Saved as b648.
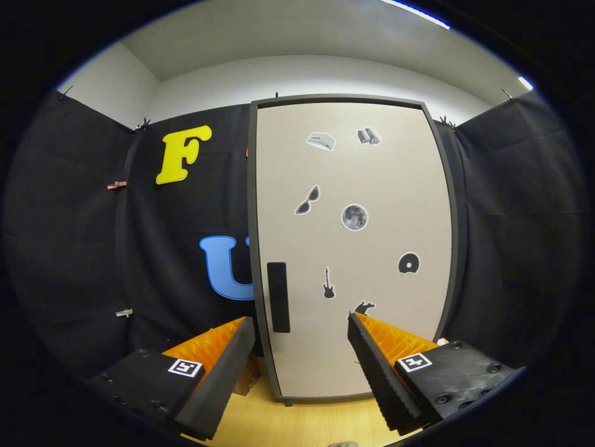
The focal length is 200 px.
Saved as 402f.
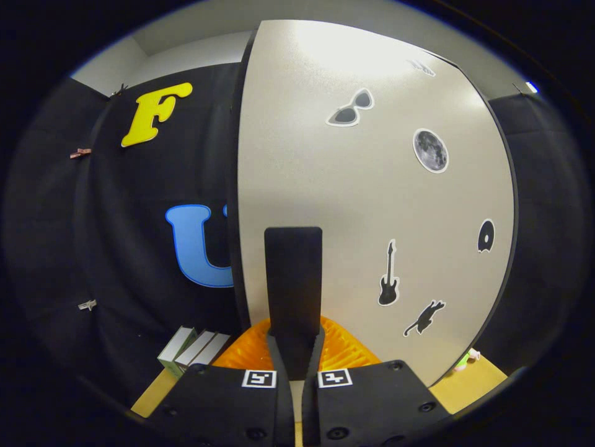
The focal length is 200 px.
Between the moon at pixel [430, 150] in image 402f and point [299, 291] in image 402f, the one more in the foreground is point [299, 291] in image 402f.
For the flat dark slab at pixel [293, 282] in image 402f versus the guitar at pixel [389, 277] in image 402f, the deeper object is the guitar.
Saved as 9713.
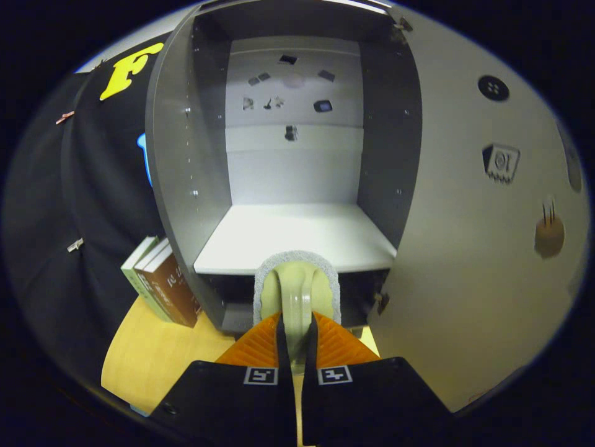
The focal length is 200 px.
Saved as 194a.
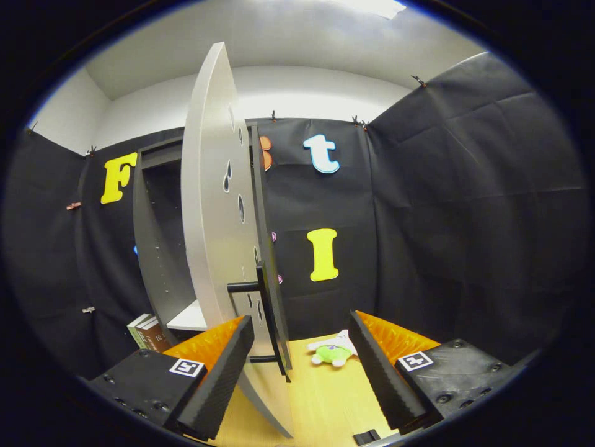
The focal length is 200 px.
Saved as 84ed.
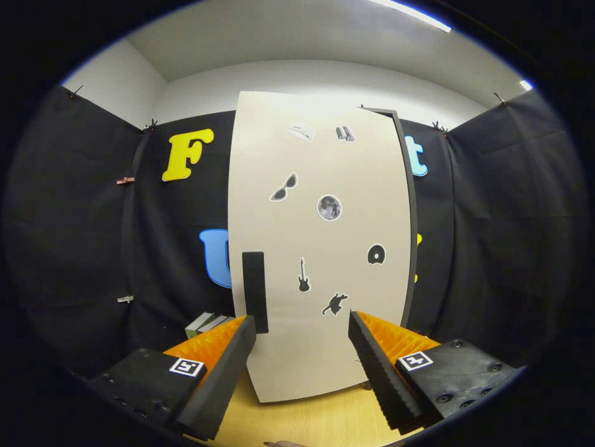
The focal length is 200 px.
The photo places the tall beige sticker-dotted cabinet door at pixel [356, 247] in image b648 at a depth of 30.5 centimeters.
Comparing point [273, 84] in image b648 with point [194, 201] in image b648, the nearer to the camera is point [194, 201] in image b648.
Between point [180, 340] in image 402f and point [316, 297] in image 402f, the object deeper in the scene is point [180, 340] in image 402f.
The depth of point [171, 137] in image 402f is 52.5 centimeters.
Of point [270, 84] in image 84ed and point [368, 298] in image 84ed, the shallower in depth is point [368, 298] in image 84ed.
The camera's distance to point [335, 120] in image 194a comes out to 114.3 centimeters.
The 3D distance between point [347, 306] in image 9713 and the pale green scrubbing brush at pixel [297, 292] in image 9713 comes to 38.2 centimeters.
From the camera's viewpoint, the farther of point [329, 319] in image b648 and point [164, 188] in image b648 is point [164, 188] in image b648.
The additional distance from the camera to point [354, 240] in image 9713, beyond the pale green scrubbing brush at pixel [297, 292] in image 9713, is 25.1 centimeters.
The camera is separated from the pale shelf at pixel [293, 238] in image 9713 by 39.0 centimeters.
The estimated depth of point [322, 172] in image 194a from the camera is 109.2 centimeters.
